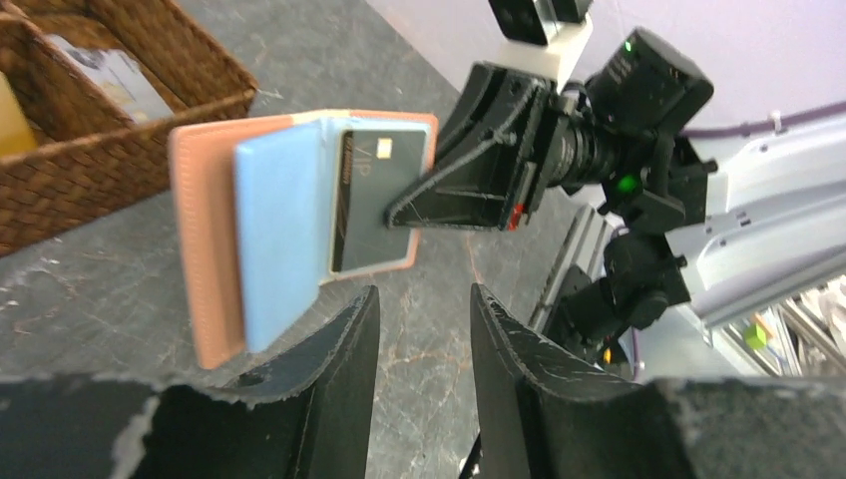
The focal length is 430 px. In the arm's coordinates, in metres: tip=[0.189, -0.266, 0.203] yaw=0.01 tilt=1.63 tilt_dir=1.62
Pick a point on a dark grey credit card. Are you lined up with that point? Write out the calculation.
Dark grey credit card: pixel (380, 165)
Going straight down, the gripper lands at: (268, 451)
Gap right in the picture ≈ -0.008 m, ignoring height (the point only appears right of the landing spot because of the viewpoint)
Gap up in the picture ≈ 0.108 m
Picture right, in the arm's axes = (cos(yaw), sin(yaw)) = (cos(0.01), sin(0.01)) = (1.000, 0.010)
Picture up, in the arm's axes = (-sin(yaw), cos(yaw)) = (-0.010, 1.000)
Move = gap right × picture right + gap up × picture up = -0.008 × (1.000, 0.010) + 0.108 × (-0.010, 1.000) = (-0.009, 0.108) m
Goal = tip + move = (0.189, -0.266) + (-0.009, 0.108) = (0.180, -0.158) m
Length of the move = √((-0.009)² + 0.108²) = 0.108 m
Lined up (within 0.02 m)? 0.108 ≥ 0.02, so no
